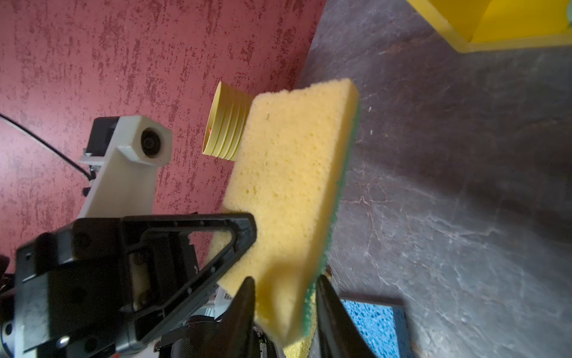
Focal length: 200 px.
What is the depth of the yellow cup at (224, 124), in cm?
29.4
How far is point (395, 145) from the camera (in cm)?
20.2
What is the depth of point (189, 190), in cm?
51.0
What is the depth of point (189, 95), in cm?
43.2
